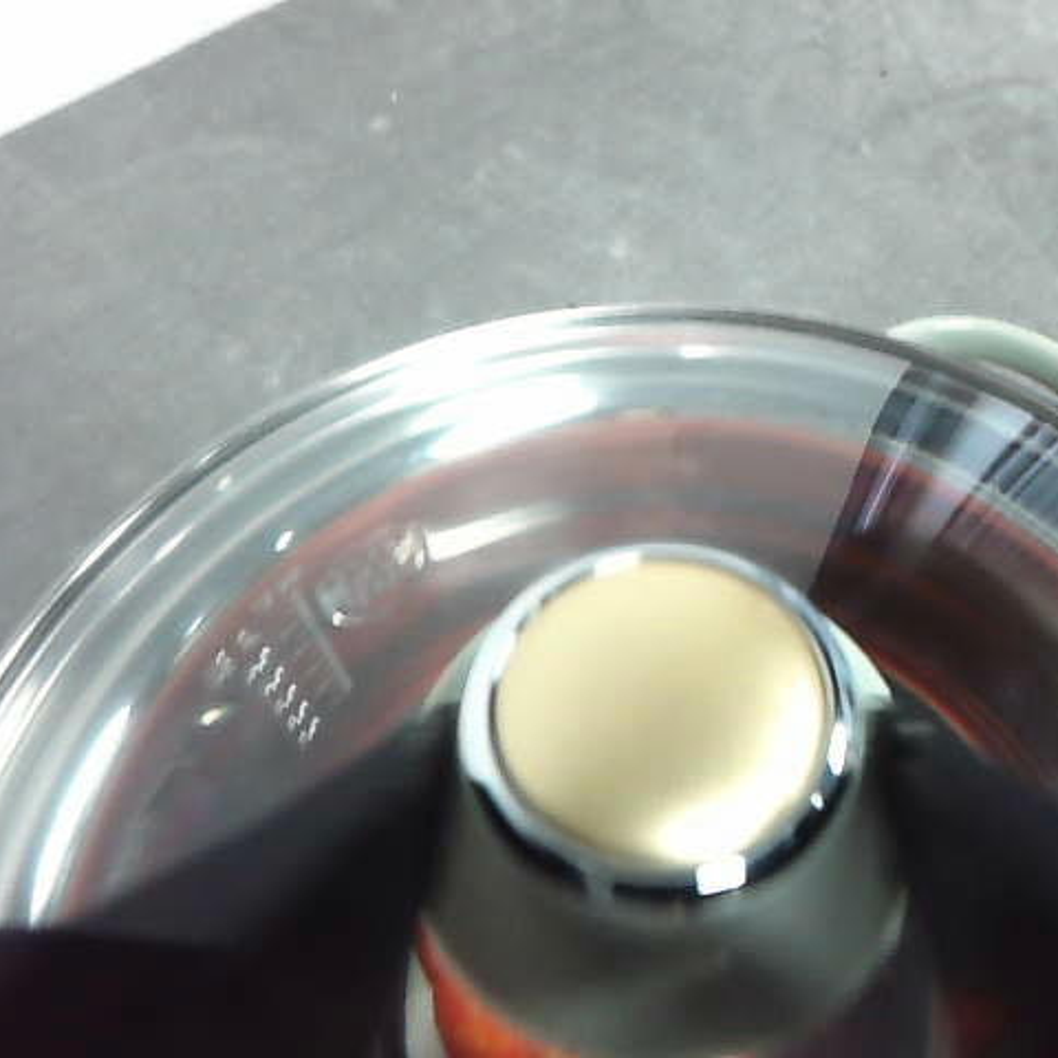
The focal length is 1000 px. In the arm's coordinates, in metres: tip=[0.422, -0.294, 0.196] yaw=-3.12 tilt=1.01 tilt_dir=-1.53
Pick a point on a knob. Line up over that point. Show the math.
Knob: at (660, 717)
Going straight down, the gripper lands at: (665, 732)
Offset right in the image ≈ 0.000 m
Offset up in the image ≈ -0.006 m
Image right, in the arm's axes = (cos(yaw), sin(yaw)) = (cos(-3.12), sin(-3.12)) = (-1.000, -0.022)
Image up, in the arm's axes = (-sin(yaw), cos(yaw)) = (0.022, -1.000)
Move = offset right × image right + offset up × image up = 0.000 × (-1.000, -0.022) + (-0.006) × (0.022, -1.000) = (0.000, 0.006) m
Goal = tip + move = (0.422, -0.294) + (0.000, 0.006) = (0.422, -0.288) m
Distance to move = √(0.000² + 0.006²) = 0.006 m
Already lined up (within 0.02 m)? 0.006 < 0.02, so yes
